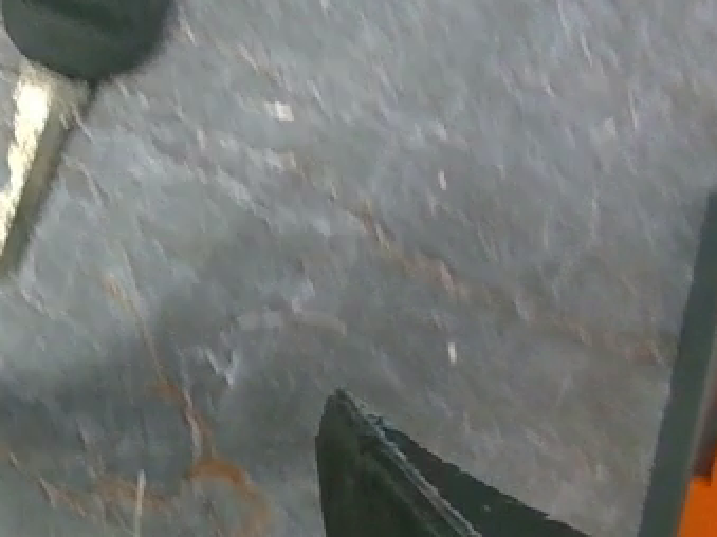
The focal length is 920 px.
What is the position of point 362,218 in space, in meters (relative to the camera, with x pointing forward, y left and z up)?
(0.158, 0.000, 0.008)

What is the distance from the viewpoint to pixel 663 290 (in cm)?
17.2

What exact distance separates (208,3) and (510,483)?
9.7cm

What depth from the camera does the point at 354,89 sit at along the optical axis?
0.156 metres

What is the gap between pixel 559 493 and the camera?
171mm

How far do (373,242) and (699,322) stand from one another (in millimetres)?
57

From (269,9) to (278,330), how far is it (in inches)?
2.10

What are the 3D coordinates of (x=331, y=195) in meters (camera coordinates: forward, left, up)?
(0.157, 0.005, 0.012)

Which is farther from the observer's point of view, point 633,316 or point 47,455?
point 633,316

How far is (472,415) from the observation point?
166mm

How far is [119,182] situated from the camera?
0.148m

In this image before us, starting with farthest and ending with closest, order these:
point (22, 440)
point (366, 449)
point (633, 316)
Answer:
point (633, 316) → point (22, 440) → point (366, 449)

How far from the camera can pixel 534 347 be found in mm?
167

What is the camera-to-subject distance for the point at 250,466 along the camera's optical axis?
157mm

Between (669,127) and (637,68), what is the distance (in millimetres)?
11

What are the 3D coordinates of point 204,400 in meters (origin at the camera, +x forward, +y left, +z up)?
(0.155, 0.026, -0.023)

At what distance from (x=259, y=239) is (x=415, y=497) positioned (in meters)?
0.066

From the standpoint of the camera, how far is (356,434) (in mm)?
124

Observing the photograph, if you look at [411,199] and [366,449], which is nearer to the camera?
[366,449]

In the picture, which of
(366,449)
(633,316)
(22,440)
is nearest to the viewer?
(366,449)

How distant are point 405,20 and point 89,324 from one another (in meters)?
0.073

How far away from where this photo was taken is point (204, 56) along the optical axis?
0.492ft

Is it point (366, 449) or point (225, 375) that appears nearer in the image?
point (366, 449)
